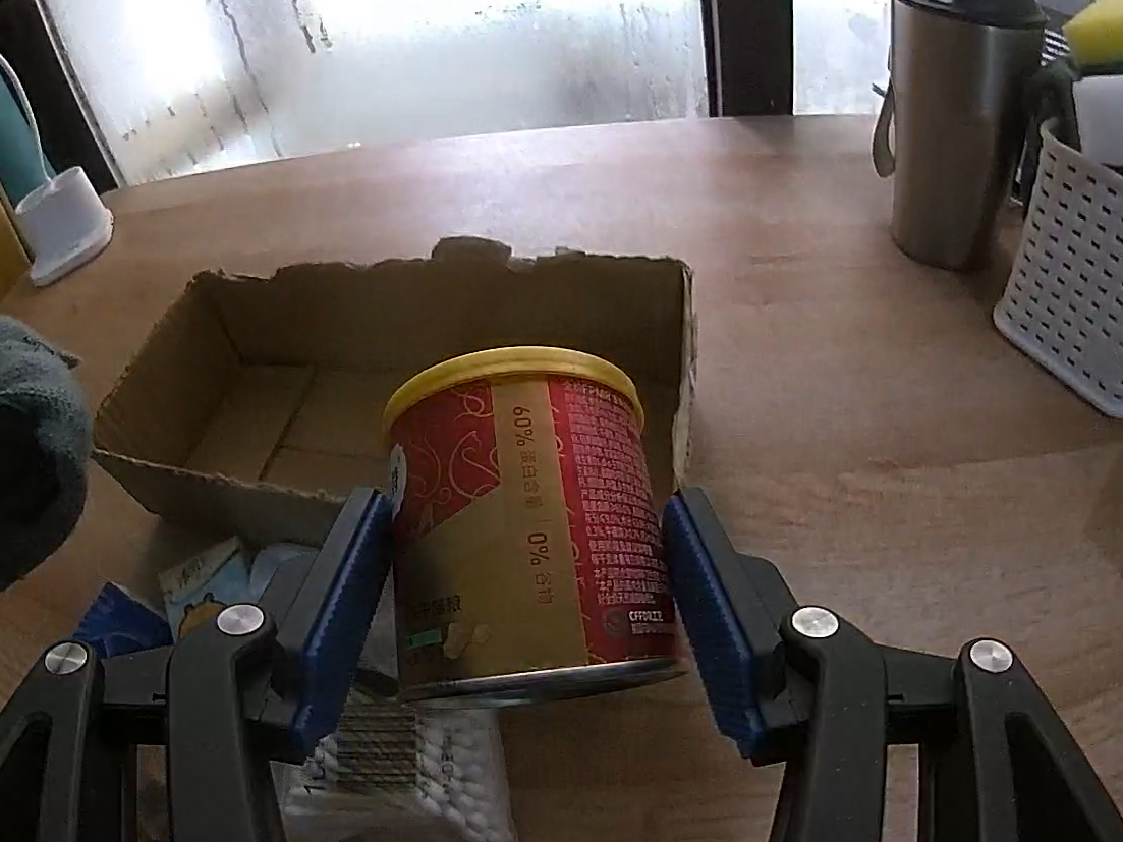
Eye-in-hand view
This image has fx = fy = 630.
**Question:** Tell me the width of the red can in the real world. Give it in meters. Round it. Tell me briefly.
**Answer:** Maybe 0.05 m.

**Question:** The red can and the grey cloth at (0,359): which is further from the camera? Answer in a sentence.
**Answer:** The grey cloth sits farther back.

